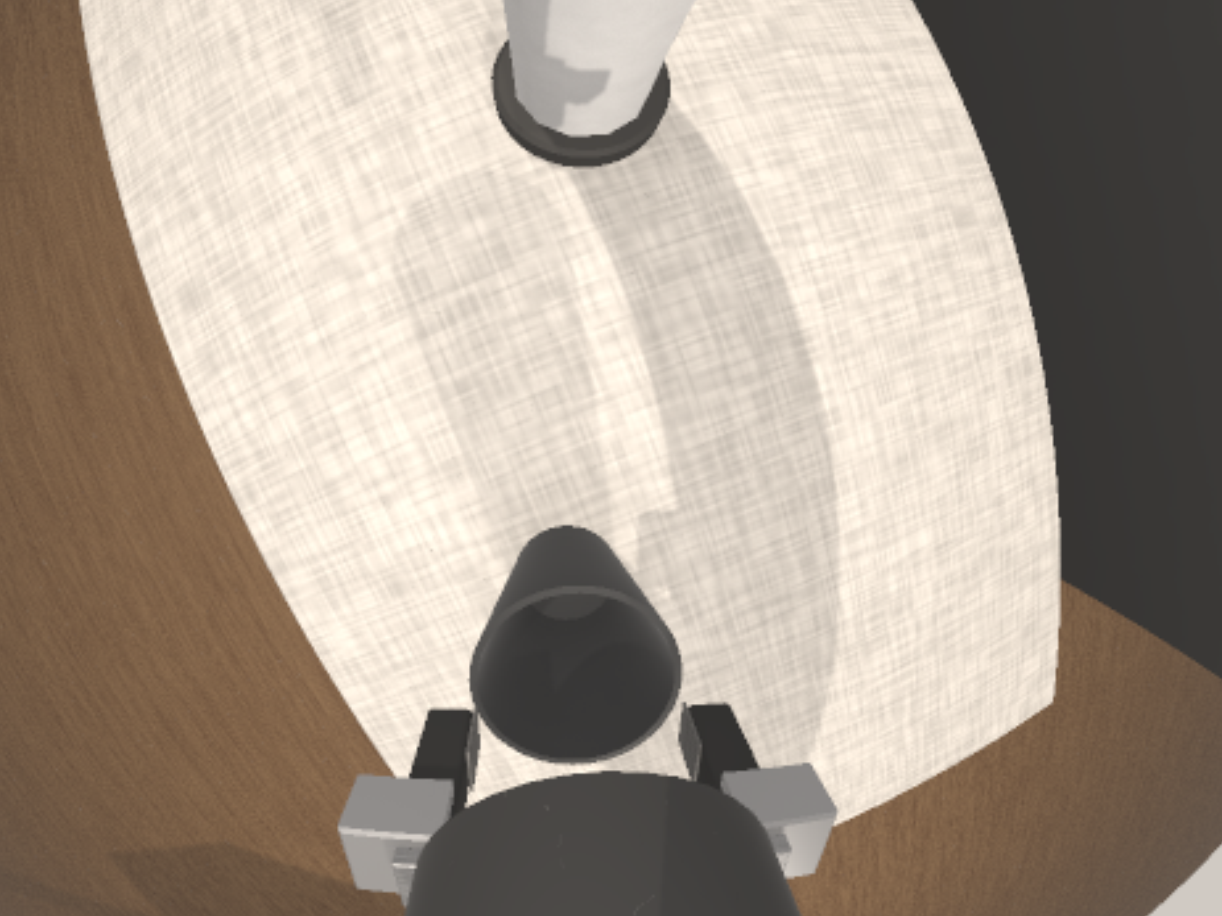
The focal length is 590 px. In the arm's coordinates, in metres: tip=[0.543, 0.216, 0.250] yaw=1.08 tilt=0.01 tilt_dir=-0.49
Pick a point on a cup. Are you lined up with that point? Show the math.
Cup: pixel (574, 655)
Spot straight below the gripper: (564, 554)
Error right in the image ≈ 0.004 m
Error up in the image ≈ -0.043 m
Image right, in the arm's axes = (cos(yaw), sin(yaw)) = (cos(1.08), sin(1.08)) = (0.471, 0.882)
Image up, in the arm's axes = (-sin(yaw), cos(yaw)) = (-0.882, 0.471)
Move = error right × image right + error up × image up = 0.004 × (0.471, 0.882) + (-0.043) × (-0.882, 0.471) = (0.040, -0.017) m
New position = tip + move = (0.543, 0.216) + (0.040, -0.017) = (0.583, 0.199) m
Distance to move = √(0.040² + (-0.017)²) = 0.043 m
Lined up (within 0.02 m)? 0.043 ≥ 0.02, so no
